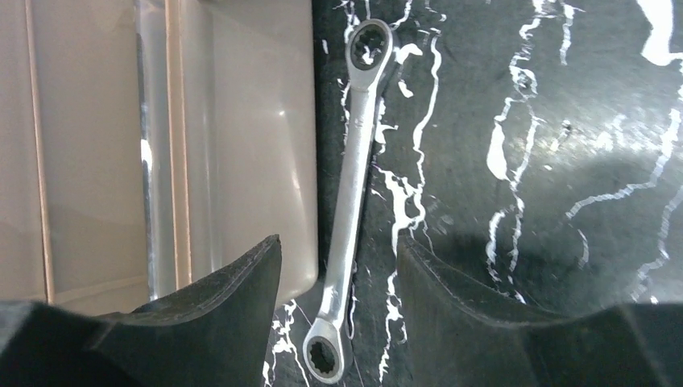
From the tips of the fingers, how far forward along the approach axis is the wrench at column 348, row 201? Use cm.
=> 5.8 cm
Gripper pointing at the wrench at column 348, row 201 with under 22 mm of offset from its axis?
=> no
